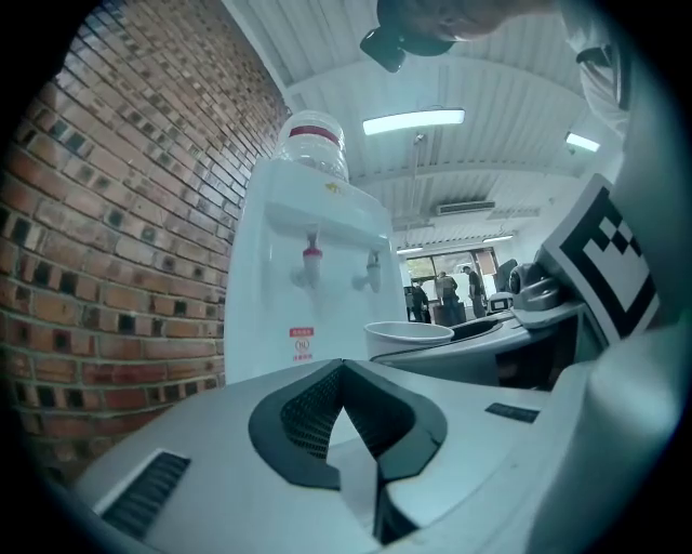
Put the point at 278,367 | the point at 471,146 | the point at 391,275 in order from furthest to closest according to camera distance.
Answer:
the point at 471,146 > the point at 391,275 > the point at 278,367

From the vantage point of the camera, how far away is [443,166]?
2.169m

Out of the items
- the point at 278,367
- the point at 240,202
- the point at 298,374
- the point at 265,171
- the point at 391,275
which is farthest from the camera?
the point at 240,202

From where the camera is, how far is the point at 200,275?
422 millimetres

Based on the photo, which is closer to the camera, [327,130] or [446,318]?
[327,130]

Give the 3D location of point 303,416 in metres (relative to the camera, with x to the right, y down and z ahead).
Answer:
(-0.020, 0.066, 0.061)

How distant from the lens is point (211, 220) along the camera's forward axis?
47.3 cm

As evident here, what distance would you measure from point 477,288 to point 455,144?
319.2 cm

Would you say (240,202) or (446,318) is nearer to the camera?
(240,202)

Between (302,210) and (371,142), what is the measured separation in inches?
95.97

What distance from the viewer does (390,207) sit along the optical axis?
324.2 cm

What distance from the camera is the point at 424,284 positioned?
4.294 m

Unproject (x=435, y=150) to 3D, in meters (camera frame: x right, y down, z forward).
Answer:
(1.352, -1.876, 1.957)

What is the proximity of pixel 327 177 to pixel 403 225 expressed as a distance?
12.004 ft

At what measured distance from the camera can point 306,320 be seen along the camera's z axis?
20.9 centimetres

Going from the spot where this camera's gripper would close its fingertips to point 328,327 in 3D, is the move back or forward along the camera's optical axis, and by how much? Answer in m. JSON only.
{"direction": "forward", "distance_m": 0.115}

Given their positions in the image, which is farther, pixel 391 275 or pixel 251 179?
pixel 391 275

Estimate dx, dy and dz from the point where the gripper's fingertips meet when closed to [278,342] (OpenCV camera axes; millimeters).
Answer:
(-90, 29, 70)

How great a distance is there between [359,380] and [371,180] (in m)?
2.887

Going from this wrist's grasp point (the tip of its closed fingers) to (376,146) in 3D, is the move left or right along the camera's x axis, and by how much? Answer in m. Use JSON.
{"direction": "right", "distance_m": 0.424}

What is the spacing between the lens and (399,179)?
235.3cm

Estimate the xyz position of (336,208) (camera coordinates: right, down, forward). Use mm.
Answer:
(-16, -107, 256)

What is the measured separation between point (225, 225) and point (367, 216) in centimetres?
56.7

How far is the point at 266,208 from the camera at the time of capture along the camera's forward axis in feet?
0.619

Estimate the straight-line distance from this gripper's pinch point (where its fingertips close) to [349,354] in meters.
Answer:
0.140

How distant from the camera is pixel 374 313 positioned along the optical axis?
0.921ft

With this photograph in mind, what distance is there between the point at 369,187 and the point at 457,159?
5.222 feet
